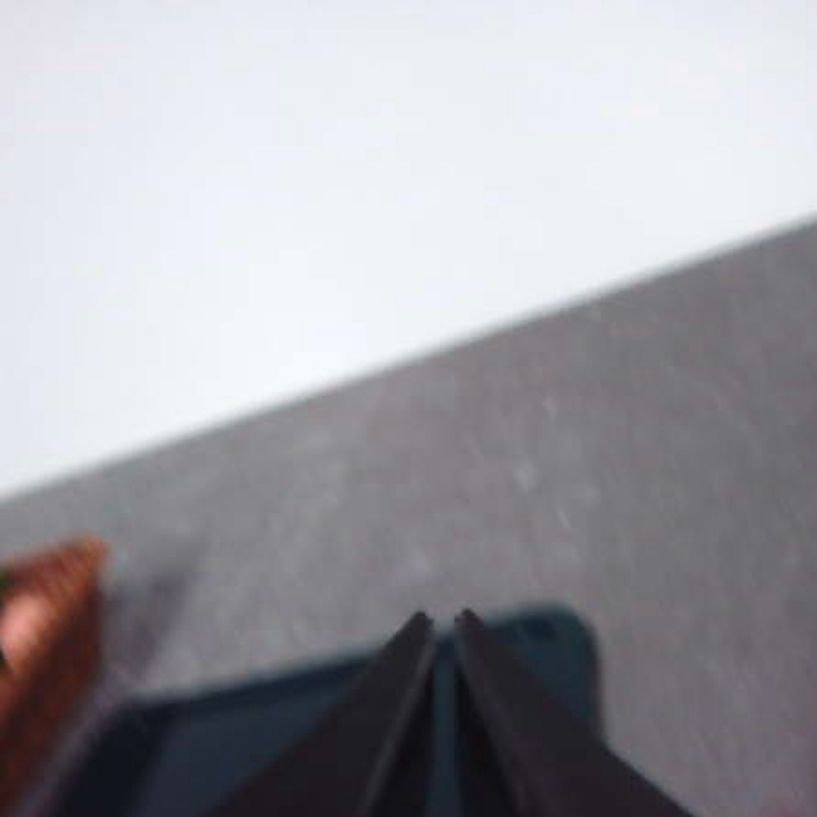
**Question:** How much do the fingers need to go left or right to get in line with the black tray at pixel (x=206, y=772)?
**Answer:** 106 millimetres left

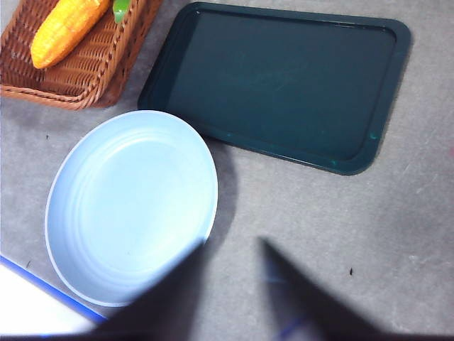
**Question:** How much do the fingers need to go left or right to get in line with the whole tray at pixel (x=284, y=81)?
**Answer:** 52 millimetres right

